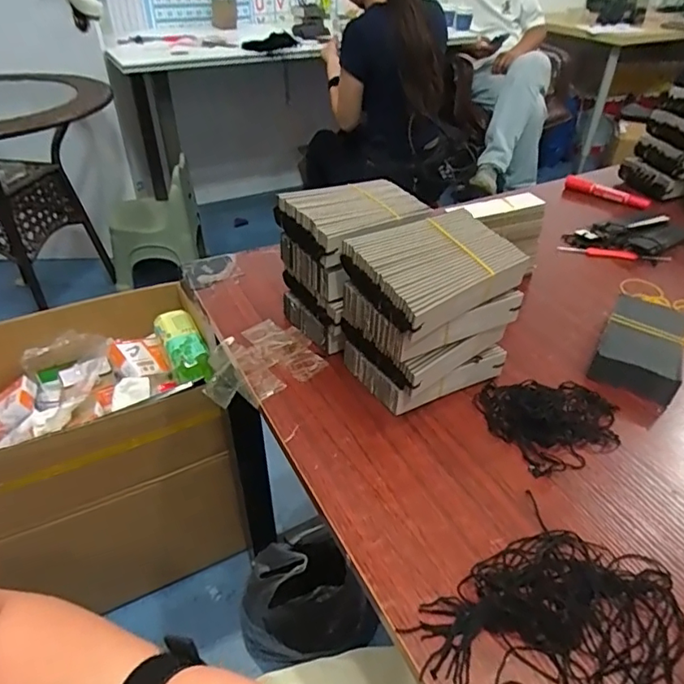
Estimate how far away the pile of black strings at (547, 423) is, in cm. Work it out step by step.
Opposite edges: (477, 408), (618, 408)
Physical size parallel to the image plane ≈ 13.1 cm
Apparent size = 618 - 477 = 141 px
Focal length ≈ 530 px
Distance = focal length * physical size / apparent size = 530 * 13.1 / 141 = 49.2 cm
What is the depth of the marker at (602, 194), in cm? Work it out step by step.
Opposite edges: (565, 180), (651, 203)
Physical size parallel to the image plane ≈ 15.1 cm
Apparent size = sqrt((651 - 565)^2 + (203 - 180)^2) = 89 px
Distance = focal length * physical size / apparent size = 530 * 15.1 / 89 = 89.9 cm
